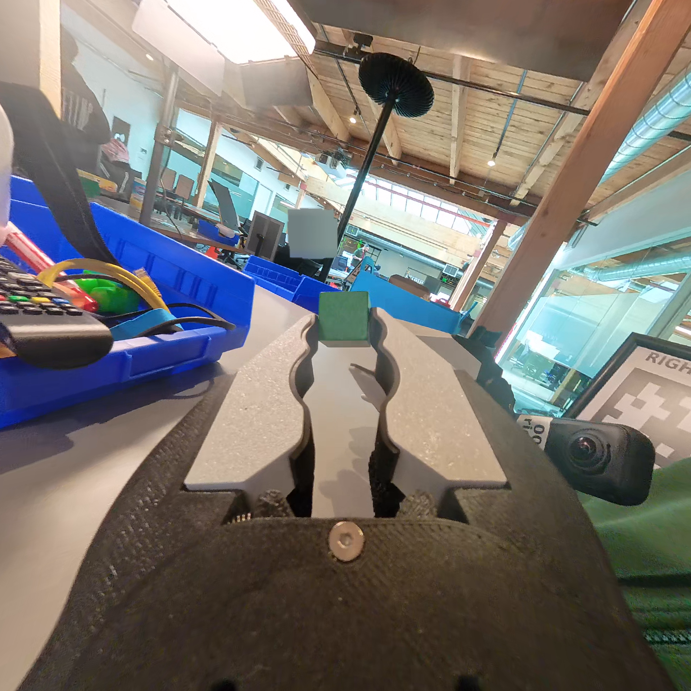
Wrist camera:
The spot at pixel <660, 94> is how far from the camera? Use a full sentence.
The range from the camera to the spot at pixel <660, 94> is 72.2 inches.
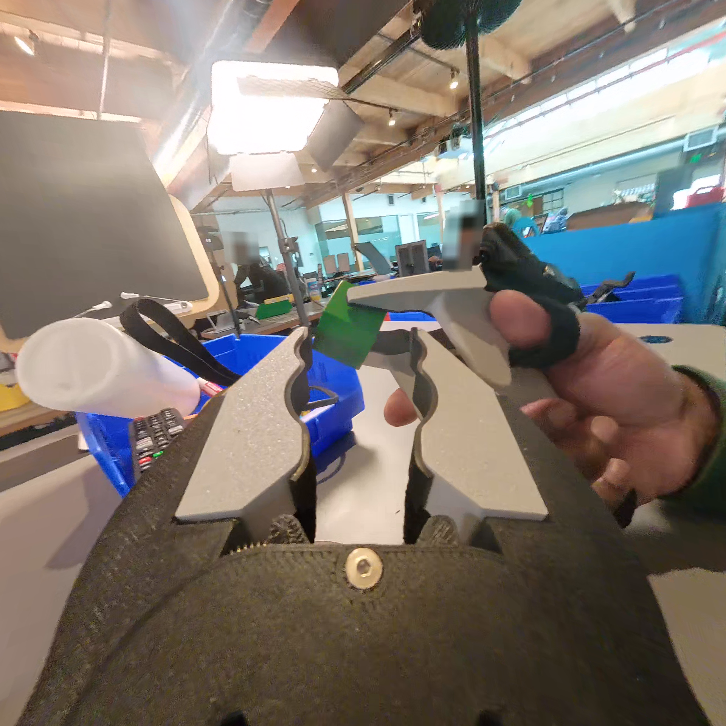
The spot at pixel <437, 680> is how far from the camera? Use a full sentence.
The range from the camera to the spot at pixel <437, 680> is 1.6 inches.
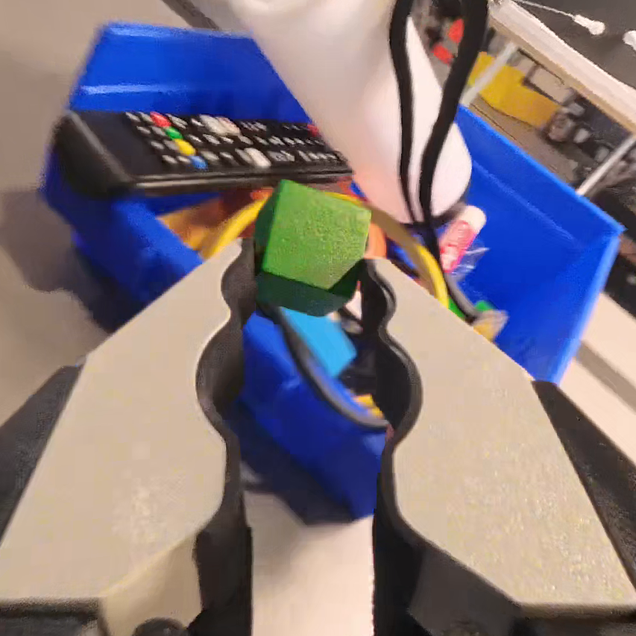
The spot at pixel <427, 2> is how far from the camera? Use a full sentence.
The range from the camera to the spot at pixel <427, 2> is 172.7 inches.
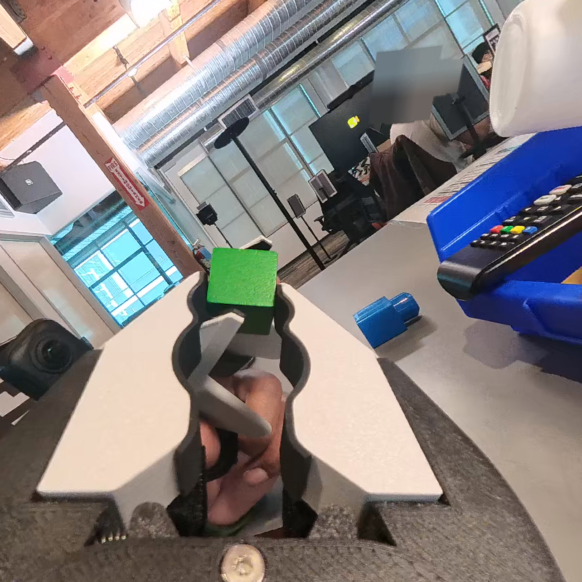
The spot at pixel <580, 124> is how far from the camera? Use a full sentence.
The range from the camera to the spot at pixel <580, 124> is 10.1 inches.
